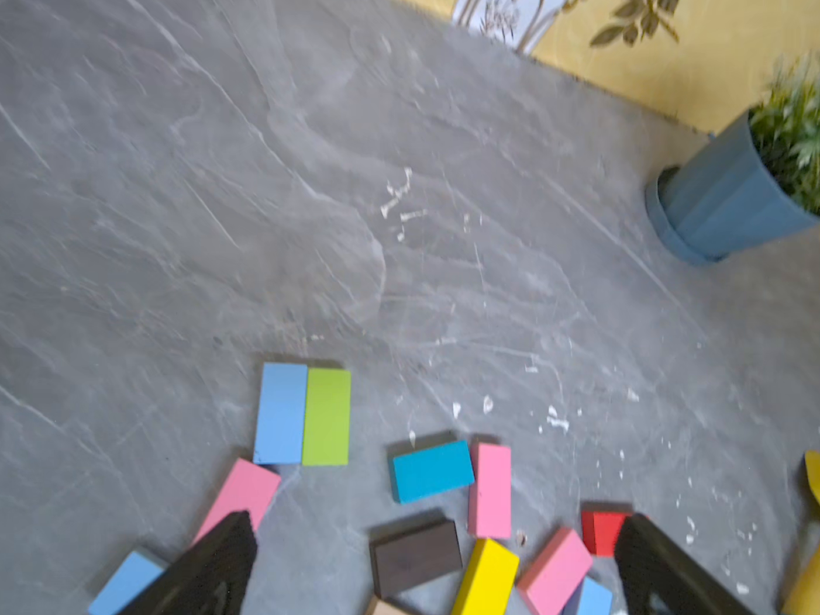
**Question:** Turn this picture upside down. Is the yellow block seen at (493,563) then on the left or right of the light blue block seen at (279,436)?
**Answer:** left

**Question:** If I flick the light blue block seen at (279,436) sideways toward whichever left-or-right border of the image is farthest, does it go right or left?
**Answer:** right

